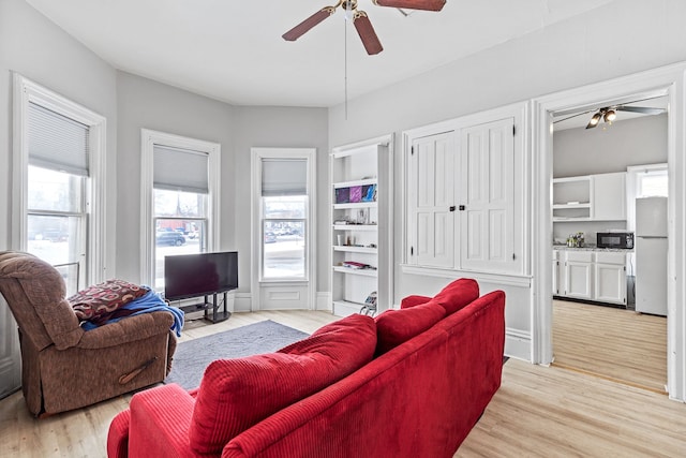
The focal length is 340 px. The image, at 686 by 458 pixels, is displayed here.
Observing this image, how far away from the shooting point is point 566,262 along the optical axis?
562cm

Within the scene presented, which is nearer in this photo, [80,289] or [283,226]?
[80,289]

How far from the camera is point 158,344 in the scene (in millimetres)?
2619

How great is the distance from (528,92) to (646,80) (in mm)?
819

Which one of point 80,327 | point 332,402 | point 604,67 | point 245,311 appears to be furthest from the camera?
point 245,311

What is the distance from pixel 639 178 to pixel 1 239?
7660mm

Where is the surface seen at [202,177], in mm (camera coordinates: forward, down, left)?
(4691, -703, 1926)

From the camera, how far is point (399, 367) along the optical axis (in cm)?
125

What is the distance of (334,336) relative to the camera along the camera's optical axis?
126 centimetres

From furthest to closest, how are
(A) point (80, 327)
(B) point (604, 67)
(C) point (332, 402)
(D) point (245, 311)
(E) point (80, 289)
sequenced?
(D) point (245, 311), (E) point (80, 289), (B) point (604, 67), (A) point (80, 327), (C) point (332, 402)

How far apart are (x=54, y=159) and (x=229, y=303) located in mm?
2666

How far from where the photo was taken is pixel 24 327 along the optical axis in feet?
7.00

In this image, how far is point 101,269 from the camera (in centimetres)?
353

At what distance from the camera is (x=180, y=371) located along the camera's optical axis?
9.76 ft

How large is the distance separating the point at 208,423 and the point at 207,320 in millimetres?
3892

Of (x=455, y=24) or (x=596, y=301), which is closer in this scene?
(x=455, y=24)

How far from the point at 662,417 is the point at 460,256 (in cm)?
185

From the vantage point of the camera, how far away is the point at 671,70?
2.44 meters

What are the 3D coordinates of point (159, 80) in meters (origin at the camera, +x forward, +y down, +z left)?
(4.15, -1.79, 2.22)

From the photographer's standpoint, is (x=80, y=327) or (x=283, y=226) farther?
(x=283, y=226)

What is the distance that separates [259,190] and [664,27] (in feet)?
14.5

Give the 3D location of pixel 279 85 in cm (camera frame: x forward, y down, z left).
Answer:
(430, -180, 80)

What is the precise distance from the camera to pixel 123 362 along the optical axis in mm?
2451
